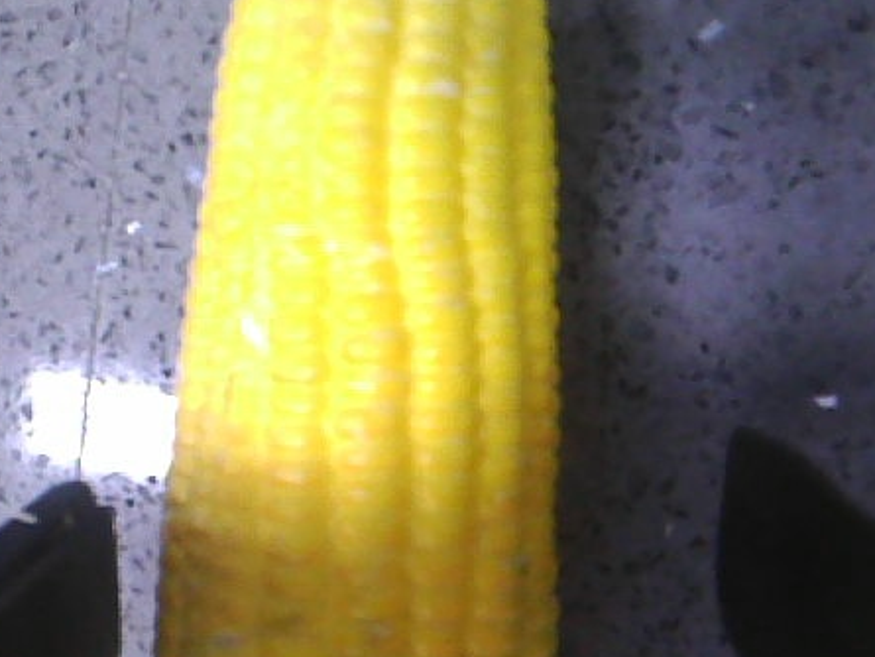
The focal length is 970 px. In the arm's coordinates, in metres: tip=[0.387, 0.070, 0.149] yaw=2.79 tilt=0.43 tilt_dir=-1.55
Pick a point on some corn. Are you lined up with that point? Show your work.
Corn: at (356, 622)
Where the gripper would land: (430, 545)
Gap right in the picture ≈ -0.006 m
Gap up in the picture ≈ -0.004 m
Picture right, in the arm's axes = (cos(yaw), sin(yaw)) = (cos(2.79), sin(2.79)) = (-0.939, 0.344)
Picture up, in the arm's axes = (-sin(yaw), cos(yaw)) = (-0.344, -0.939)
Move = gap right * picture right + gap up * picture up = -0.006 * (-0.939, 0.344) + (-0.004) * (-0.344, -0.939) = (0.007, 0.002) m
Target = tip + move = (0.387, 0.070) + (0.007, 0.002) = (0.394, 0.072) m
Length of the move = sqrt(0.007^2 + 0.002^2) = 0.007 m
Lined up (within 0.02 m)? 0.007 < 0.02, so yes
